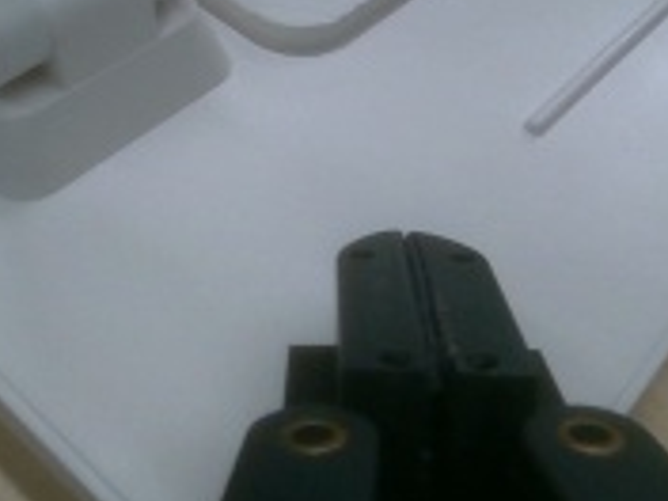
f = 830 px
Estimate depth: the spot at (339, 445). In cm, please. 6.8 cm
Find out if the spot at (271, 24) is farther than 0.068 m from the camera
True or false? true
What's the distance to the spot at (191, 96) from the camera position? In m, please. 0.140 m
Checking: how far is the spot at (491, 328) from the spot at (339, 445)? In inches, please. 0.9 in
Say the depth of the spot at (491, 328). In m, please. 0.082 m
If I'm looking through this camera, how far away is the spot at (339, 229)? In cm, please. 12.8 cm
